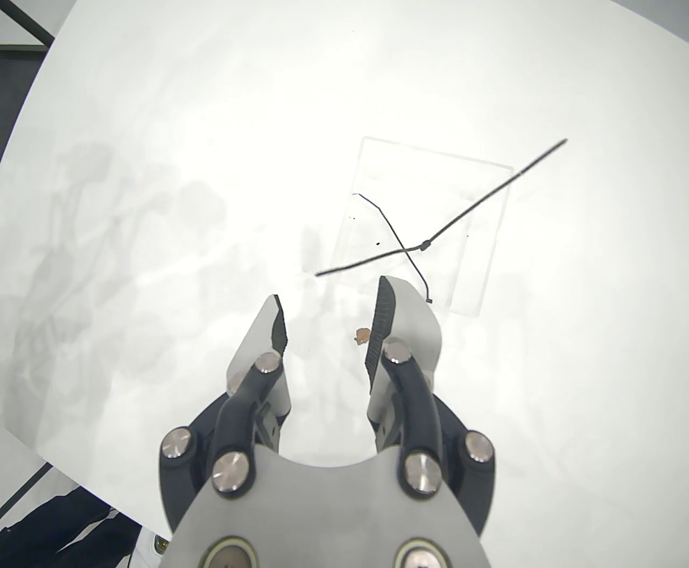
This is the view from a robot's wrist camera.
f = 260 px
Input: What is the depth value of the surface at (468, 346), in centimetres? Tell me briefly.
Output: The surface at (468, 346) appears at a camera distance of 19.8 centimetres.
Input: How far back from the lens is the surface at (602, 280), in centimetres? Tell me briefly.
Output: The distance between the lens and the surface at (602, 280) is 19.2 centimetres.
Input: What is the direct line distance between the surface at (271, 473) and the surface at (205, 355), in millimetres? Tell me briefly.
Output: Measured point to point, the surface at (271, 473) and the surface at (205, 355) are 182 millimetres apart.
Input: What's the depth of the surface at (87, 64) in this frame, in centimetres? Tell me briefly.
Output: The surface at (87, 64) is at a depth of 23.5 centimetres.
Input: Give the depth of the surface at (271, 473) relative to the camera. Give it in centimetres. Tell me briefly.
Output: Along the camera's viewing axis, the surface at (271, 473) is 5.7 centimetres out.
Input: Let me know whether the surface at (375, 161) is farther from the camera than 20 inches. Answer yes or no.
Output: no
